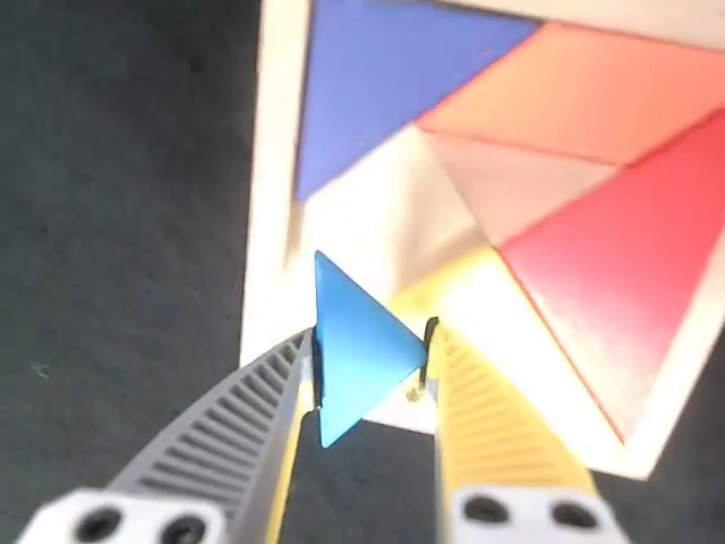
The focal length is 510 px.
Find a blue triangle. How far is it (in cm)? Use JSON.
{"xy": [368, 350], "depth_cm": 11.4}
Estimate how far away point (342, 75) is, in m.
0.117
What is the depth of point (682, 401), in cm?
13.6
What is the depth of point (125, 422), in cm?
17.4
